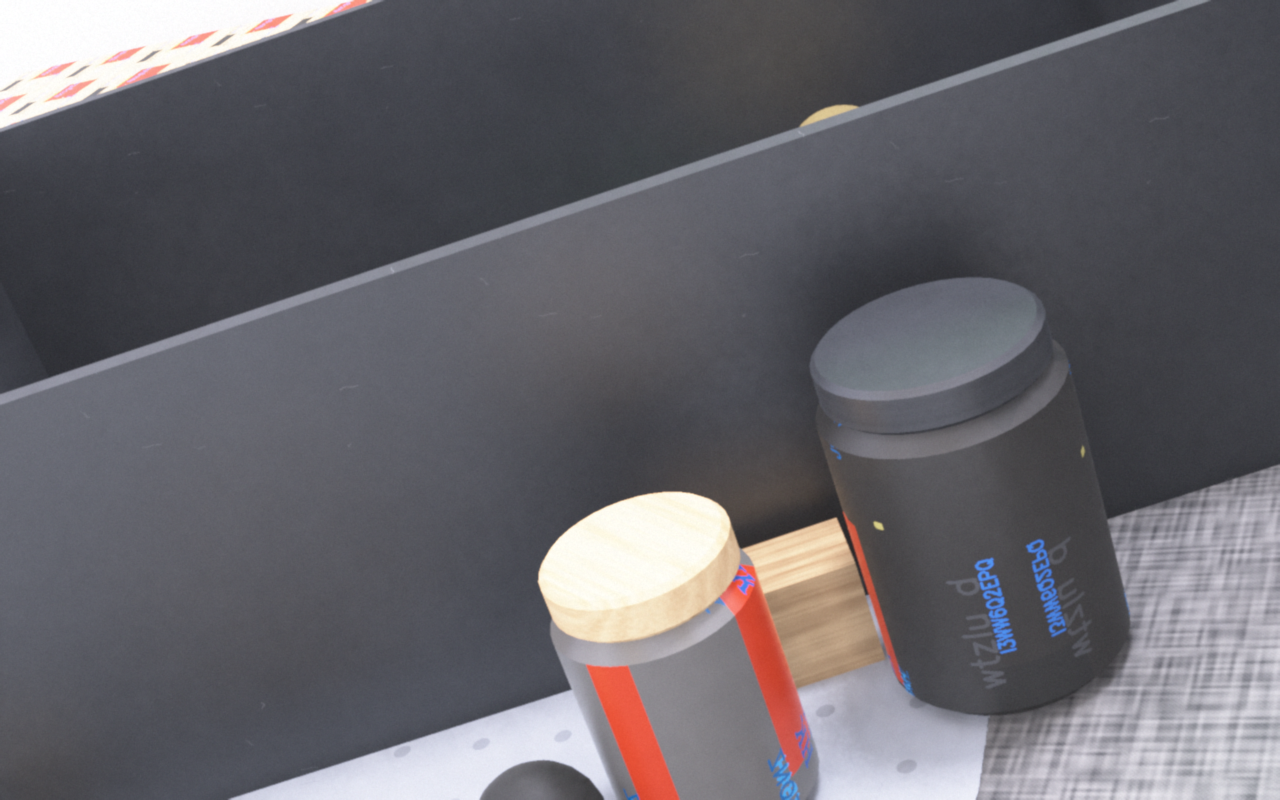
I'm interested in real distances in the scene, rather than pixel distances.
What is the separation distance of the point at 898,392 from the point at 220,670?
0.883 feet

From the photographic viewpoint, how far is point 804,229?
62.5cm

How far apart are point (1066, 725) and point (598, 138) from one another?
0.506 metres

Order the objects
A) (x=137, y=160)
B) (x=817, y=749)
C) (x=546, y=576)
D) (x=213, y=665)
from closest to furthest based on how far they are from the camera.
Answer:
1. (x=546, y=576)
2. (x=817, y=749)
3. (x=213, y=665)
4. (x=137, y=160)

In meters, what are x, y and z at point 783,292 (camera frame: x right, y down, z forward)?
(0.047, -0.035, 0.634)

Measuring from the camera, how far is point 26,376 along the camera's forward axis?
1011mm

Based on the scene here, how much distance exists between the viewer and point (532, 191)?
1.022m

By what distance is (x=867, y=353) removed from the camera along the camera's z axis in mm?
580

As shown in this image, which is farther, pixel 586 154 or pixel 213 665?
pixel 586 154

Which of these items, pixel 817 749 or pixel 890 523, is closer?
pixel 890 523

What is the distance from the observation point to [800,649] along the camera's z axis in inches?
25.36

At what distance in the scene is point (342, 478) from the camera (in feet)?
2.129

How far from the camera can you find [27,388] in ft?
2.076

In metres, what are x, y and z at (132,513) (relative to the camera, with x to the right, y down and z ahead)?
(-0.169, 0.038, 0.648)

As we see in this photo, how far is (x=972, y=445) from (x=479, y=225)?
0.517 metres

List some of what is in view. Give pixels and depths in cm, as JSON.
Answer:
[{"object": "jar", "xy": [971, 495], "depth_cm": 56.1}]

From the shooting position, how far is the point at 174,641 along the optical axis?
26.37 inches

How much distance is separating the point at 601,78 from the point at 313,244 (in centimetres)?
17.5
